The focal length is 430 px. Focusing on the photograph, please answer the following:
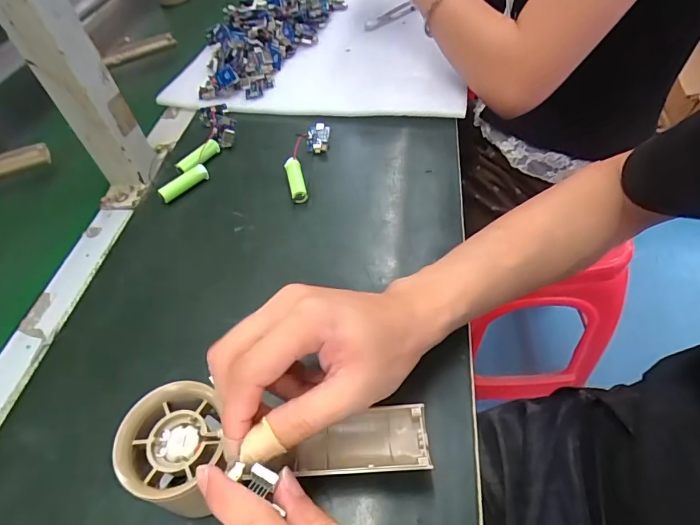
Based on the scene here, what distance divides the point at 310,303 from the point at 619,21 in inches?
16.27

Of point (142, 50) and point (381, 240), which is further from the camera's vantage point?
point (142, 50)

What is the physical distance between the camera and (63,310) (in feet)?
1.126

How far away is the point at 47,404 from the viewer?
290 mm

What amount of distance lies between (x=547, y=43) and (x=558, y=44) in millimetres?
11

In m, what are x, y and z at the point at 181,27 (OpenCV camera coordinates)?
(-0.331, -0.463, 0.853)

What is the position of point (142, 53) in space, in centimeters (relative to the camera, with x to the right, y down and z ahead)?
(-28.9, -29.1, 60.3)

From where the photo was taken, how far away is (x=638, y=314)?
4.290 ft

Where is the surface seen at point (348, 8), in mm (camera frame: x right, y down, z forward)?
(-2, -393, 669)

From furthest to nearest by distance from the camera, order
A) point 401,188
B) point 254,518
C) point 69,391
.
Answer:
point 401,188, point 69,391, point 254,518

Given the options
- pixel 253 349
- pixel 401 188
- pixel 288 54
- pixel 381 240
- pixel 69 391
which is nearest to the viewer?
pixel 253 349

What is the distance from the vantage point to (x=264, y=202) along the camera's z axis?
40.8 centimetres

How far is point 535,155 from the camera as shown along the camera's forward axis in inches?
23.46

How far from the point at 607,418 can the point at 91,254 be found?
1.570 ft

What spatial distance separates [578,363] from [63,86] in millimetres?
948

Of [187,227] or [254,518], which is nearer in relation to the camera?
[254,518]

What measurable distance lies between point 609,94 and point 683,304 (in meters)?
1.067

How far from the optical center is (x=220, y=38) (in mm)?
595

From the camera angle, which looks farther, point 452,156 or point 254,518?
point 452,156

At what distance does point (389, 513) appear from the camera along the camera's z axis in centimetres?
23.7

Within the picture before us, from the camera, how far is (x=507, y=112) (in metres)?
0.470

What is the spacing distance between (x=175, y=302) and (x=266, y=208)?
0.391 feet

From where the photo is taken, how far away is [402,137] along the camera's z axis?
45.0 cm
